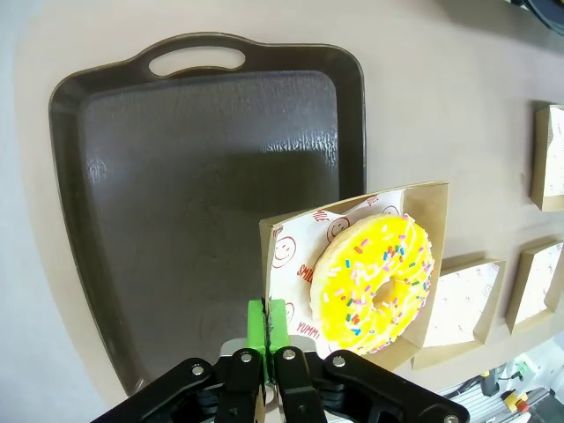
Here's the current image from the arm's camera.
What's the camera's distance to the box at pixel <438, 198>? 19cm.
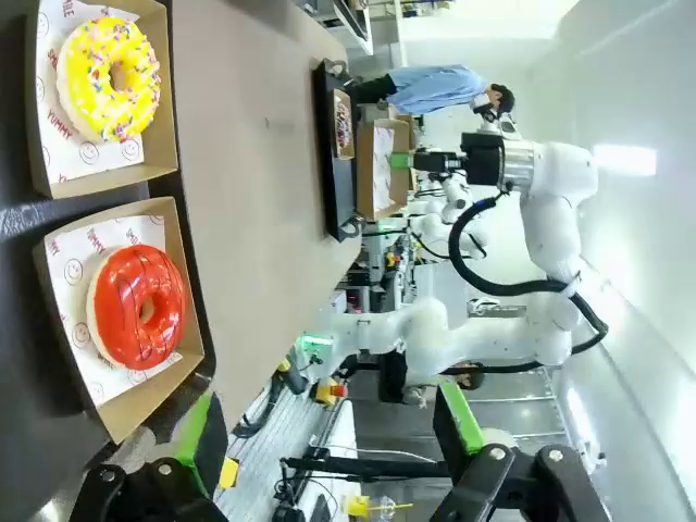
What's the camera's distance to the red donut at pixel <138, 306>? 25cm.
